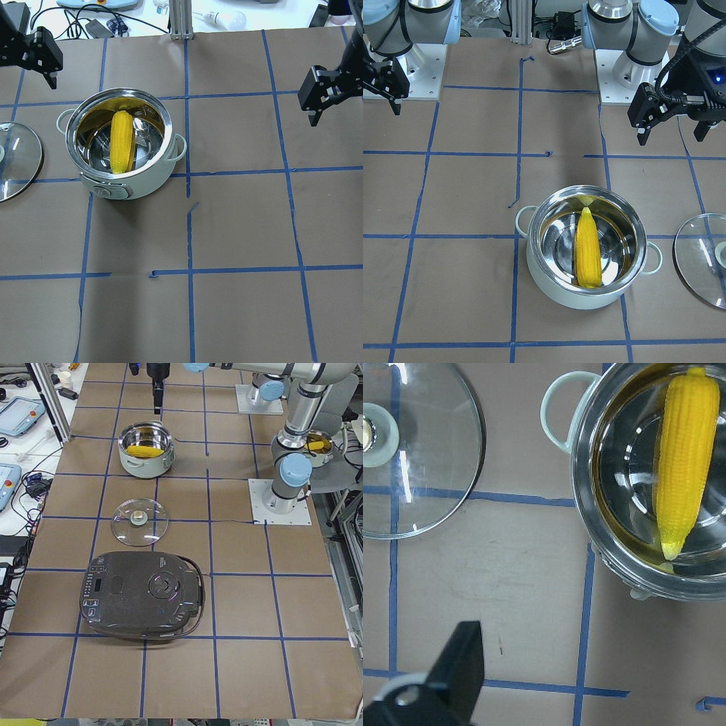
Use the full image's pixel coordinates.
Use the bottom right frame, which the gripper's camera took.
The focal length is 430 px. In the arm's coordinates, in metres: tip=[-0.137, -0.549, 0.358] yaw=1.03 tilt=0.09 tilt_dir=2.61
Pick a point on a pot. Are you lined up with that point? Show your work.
Pot: pixel (586, 481)
Where the gripper would land: (600, 542)
Offset right in the image: about -0.012 m
Offset up in the image: about 0.052 m
Image right, in the arm's axes = (cos(yaw), sin(yaw)) = (cos(1.03), sin(1.03)) = (0.515, 0.857)
Image up, in the arm's axes = (-sin(yaw), cos(yaw)) = (-0.857, 0.515)
Move = offset right * image right + offset up * image up = -0.012 * (0.515, 0.857) + 0.052 * (-0.857, 0.515) = (-0.051, 0.016) m
Target = tip + move = (-0.137, -0.549) + (-0.051, 0.016) = (-0.188, -0.533) m
Distance to move = sqrt((-0.051)^2 + 0.016^2) = 0.053 m
Lined up (within 0.02 m)? 0.053 >= 0.02, so no
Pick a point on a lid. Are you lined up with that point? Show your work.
Lid: pixel (380, 434)
Where the gripper would land: (600, 542)
Offset right in the image: about -0.230 m
Offset up in the image: about 0.105 m
Image right, in the arm's axes = (cos(yaw), sin(yaw)) = (cos(1.03), sin(1.03)) = (0.515, 0.857)
Image up, in the arm's axes = (-sin(yaw), cos(yaw)) = (-0.857, 0.515)
Move = offset right * image right + offset up * image up = -0.230 * (0.515, 0.857) + 0.105 * (-0.857, 0.515) = (-0.208, -0.143) m
Target = tip + move = (-0.137, -0.549) + (-0.208, -0.143) = (-0.345, -0.692) m
Distance to move = sqrt((-0.208)^2 + (-0.143)^2) = 0.252 m
Lined up (within 0.02 m)? 0.252 >= 0.02, so no
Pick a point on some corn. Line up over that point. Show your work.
Corn: pixel (687, 453)
Where the gripper would land: (600, 542)
Offset right in the image: about 0.084 m
Offset up in the image: about 0.076 m
Image right, in the arm's axes = (cos(yaw), sin(yaw)) = (cos(1.03), sin(1.03)) = (0.515, 0.857)
Image up, in the arm's axes = (-sin(yaw), cos(yaw)) = (-0.857, 0.515)
Move = offset right * image right + offset up * image up = 0.084 * (0.515, 0.857) + 0.076 * (-0.857, 0.515) = (-0.022, 0.111) m
Target = tip + move = (-0.137, -0.549) + (-0.022, 0.111) = (-0.159, -0.438) m
Distance to move = sqrt((-0.022)^2 + 0.111^2) = 0.113 m
Lined up before the move (within 0.02 m)? 0.113 >= 0.02, so no
